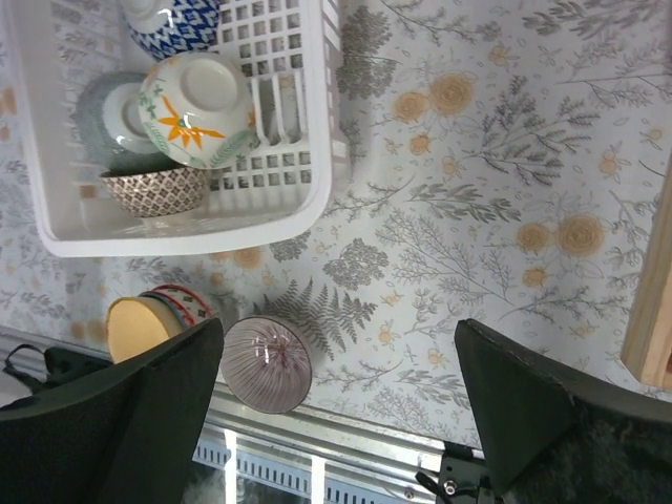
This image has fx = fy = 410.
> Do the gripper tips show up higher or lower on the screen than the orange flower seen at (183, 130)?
lower
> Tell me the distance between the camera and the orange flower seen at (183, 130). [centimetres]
37.8
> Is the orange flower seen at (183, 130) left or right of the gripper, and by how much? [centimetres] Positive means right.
-14.5
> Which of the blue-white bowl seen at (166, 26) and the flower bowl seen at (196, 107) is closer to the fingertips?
flower bowl
